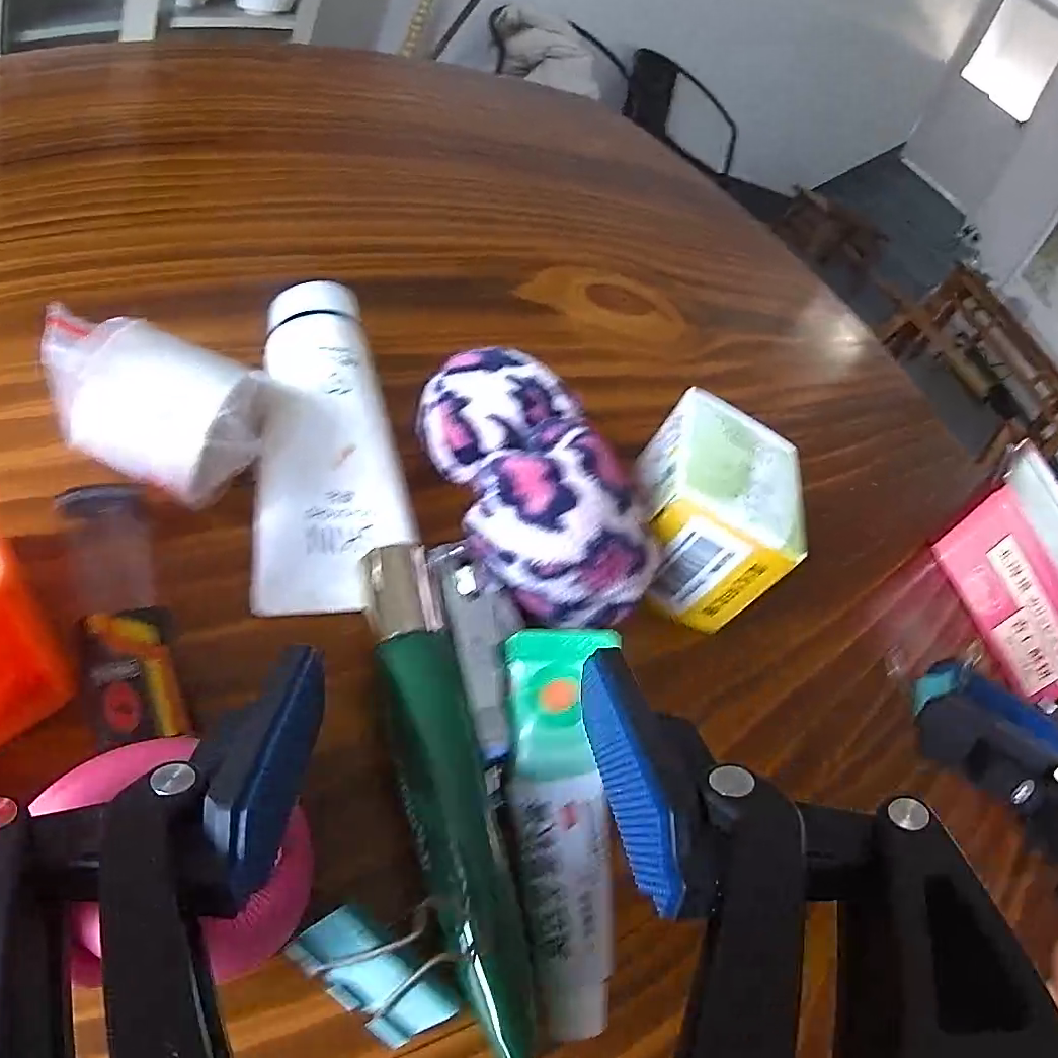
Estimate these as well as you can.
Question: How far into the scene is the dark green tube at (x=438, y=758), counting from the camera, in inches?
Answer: I'd say 4.8 inches.

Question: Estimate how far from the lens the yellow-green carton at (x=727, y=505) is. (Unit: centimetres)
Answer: Roughly 16.5 centimetres from the viewpoint.

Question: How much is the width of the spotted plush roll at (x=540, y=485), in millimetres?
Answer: Best guess: 46 millimetres.

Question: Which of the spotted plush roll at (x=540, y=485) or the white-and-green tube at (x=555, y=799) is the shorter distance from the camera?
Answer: Looks like the white-and-green tube.

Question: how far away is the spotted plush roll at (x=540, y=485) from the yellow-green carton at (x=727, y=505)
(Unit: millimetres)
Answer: ~59 millimetres

